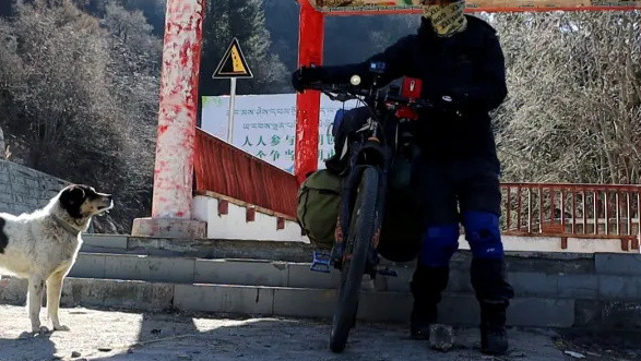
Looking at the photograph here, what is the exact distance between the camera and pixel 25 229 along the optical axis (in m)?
4.90

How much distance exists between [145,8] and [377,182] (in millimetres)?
50858

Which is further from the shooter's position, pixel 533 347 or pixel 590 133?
pixel 590 133

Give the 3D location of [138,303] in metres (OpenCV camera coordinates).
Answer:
(-1.29, 0.87, 5.77)

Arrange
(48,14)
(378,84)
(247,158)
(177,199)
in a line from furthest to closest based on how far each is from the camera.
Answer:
(48,14) → (247,158) → (177,199) → (378,84)

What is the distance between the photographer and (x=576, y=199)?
13.6m

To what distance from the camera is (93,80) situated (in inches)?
1343

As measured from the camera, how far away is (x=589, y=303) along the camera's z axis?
493 centimetres

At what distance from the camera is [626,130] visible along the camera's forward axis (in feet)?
60.9

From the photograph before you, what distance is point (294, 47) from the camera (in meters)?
56.9

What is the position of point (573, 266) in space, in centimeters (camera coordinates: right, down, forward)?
(175, 59, 547)

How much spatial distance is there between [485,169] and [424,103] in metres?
0.53

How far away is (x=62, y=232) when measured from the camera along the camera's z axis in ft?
16.2

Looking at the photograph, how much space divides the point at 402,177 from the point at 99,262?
3169mm

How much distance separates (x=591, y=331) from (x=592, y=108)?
15.7m

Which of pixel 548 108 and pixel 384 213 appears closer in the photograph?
pixel 384 213

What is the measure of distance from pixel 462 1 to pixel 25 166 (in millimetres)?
25679

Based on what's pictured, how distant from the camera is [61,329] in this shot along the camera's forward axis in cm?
474

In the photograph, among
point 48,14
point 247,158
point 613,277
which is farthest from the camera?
point 48,14

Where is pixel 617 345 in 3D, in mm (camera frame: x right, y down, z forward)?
(1771, 983, 4725)

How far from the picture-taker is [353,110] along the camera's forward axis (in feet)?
14.0

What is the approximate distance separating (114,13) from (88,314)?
41396mm
